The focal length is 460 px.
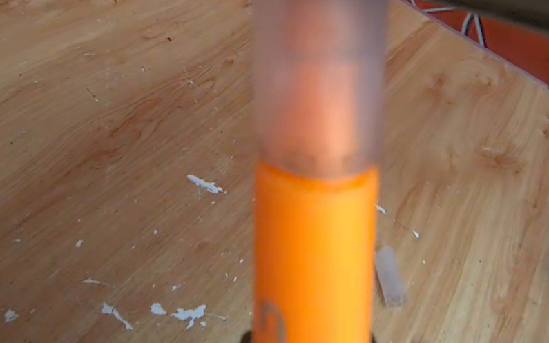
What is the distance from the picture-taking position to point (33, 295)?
29.6cm

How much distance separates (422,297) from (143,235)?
19.9 cm

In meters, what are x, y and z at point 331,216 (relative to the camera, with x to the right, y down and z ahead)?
(0.006, 0.004, 0.051)

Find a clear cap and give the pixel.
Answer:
(317, 64)

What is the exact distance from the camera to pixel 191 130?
38.8 cm

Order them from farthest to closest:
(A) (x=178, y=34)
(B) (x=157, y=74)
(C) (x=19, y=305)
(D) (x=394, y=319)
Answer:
1. (A) (x=178, y=34)
2. (B) (x=157, y=74)
3. (D) (x=394, y=319)
4. (C) (x=19, y=305)

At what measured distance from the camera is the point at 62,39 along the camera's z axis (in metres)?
0.417

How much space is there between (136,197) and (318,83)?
31.4cm

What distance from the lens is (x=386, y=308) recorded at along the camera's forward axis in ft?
1.099

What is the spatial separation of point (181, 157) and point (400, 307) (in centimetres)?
19.0

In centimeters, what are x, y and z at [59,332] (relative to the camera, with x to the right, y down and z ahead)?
(-12.1, 8.2, 28.7)

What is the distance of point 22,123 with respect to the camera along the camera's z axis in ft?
1.180

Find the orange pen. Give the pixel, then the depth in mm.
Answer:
[311, 300], 55 mm

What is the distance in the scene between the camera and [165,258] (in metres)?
0.323

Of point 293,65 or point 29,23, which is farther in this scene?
point 29,23

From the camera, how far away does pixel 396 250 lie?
0.361 m

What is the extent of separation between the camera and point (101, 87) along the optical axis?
39.4 centimetres

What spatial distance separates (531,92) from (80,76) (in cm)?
47.7

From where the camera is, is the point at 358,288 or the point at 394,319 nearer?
the point at 358,288
